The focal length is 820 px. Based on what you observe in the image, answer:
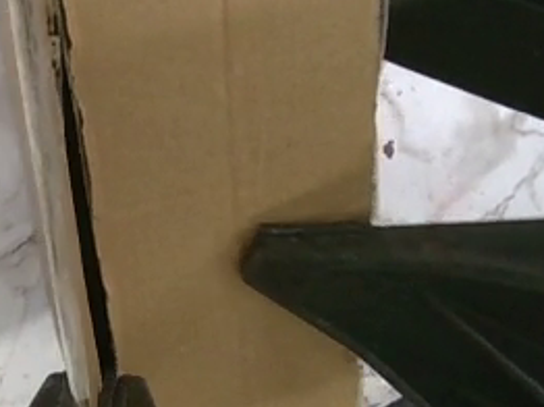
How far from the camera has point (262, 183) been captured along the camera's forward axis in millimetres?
166

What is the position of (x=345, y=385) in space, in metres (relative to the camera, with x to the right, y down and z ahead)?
(0.017, 0.044, 0.198)

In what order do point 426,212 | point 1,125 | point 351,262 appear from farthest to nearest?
1. point 426,212
2. point 1,125
3. point 351,262

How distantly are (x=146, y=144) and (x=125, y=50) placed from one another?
0.060ft

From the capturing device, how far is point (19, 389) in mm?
358

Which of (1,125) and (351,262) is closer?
(351,262)

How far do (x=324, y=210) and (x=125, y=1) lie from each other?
6.0 cm

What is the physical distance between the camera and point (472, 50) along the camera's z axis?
225mm

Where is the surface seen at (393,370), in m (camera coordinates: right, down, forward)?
(0.024, 0.034, 0.168)

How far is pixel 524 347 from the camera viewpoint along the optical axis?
155mm

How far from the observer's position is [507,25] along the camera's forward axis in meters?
0.22

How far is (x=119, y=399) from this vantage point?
120 mm

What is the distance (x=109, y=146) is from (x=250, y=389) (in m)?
0.07

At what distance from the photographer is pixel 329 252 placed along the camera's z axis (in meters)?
0.16

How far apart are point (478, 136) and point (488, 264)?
1.187 ft

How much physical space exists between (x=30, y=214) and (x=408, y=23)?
0.655ft

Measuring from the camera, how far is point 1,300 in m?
0.35

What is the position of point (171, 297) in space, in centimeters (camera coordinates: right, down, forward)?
(-2.2, 2.0, 17.2)

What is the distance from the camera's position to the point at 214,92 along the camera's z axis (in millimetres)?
154

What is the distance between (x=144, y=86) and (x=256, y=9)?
0.94 inches

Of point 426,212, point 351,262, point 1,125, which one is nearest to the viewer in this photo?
point 351,262
